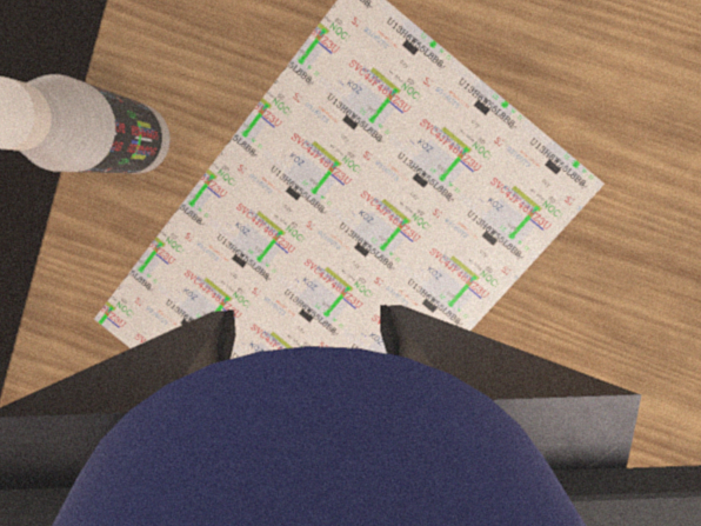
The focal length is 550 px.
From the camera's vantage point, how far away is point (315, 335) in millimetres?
389

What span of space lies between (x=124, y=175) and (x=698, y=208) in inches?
15.08

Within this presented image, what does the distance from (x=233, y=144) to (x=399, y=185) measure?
4.56 inches

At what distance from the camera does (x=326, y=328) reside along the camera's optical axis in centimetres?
38.9

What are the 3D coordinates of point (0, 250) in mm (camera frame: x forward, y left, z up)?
(859, 571, 21)

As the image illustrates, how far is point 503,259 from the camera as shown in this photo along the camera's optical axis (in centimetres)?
38.1

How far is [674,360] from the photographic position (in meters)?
0.391

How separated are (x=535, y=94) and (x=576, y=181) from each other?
0.206ft

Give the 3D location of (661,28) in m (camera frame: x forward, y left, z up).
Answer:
(0.359, -0.193, 0.146)

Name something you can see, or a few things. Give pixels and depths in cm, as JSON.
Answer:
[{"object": "bottle", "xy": [68, 125], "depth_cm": 25.0}]

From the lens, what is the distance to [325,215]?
0.377 metres

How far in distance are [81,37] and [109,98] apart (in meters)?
0.727

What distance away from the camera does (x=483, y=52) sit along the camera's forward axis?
0.361m

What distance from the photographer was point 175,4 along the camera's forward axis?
357mm

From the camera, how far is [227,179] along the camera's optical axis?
373mm
